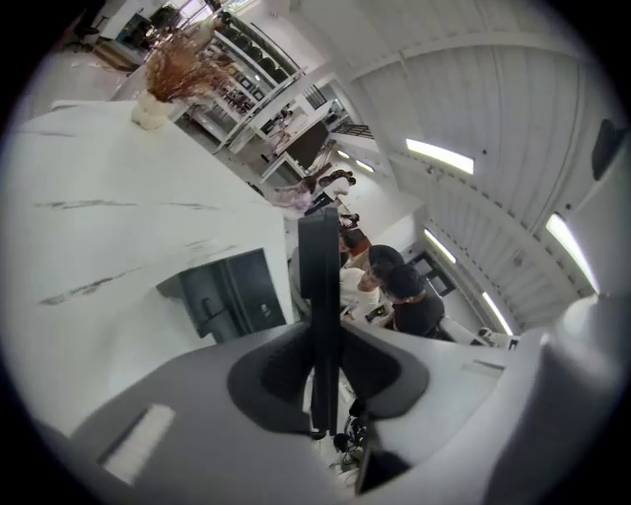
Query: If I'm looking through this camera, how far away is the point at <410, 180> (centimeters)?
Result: 336 centimeters.
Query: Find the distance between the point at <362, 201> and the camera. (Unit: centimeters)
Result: 464 centimeters.
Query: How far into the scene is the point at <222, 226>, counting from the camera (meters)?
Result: 0.30 meters.
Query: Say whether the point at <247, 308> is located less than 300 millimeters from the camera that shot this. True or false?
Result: True.
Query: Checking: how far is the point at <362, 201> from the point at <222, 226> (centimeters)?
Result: 489 centimeters.
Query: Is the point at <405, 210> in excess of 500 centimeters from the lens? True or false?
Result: False.
